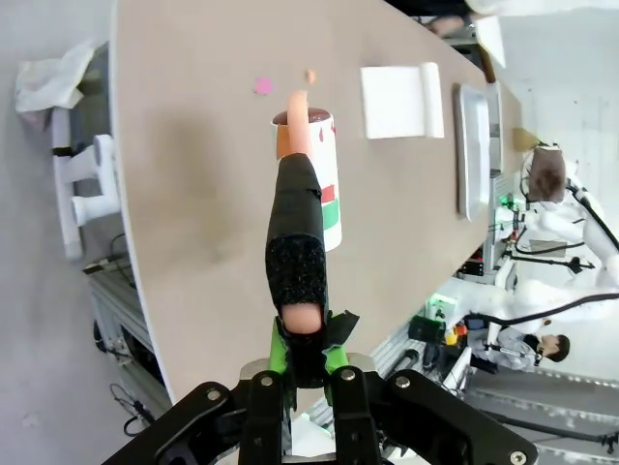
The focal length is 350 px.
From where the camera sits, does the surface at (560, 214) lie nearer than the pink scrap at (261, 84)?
No

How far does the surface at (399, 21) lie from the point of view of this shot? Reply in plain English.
The camera is separated from the surface at (399, 21) by 52.8 centimeters.

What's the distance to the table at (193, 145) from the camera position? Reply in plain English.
The range from the camera to the table at (193, 145) is 27.6 centimeters.

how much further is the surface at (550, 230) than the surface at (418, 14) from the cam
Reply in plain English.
With the surface at (418, 14) set to zero depth, the surface at (550, 230) sits at 121.8 centimeters.

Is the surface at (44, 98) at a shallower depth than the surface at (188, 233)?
No

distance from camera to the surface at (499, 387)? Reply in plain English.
The range from the camera to the surface at (499, 387) is 366.5 centimeters.

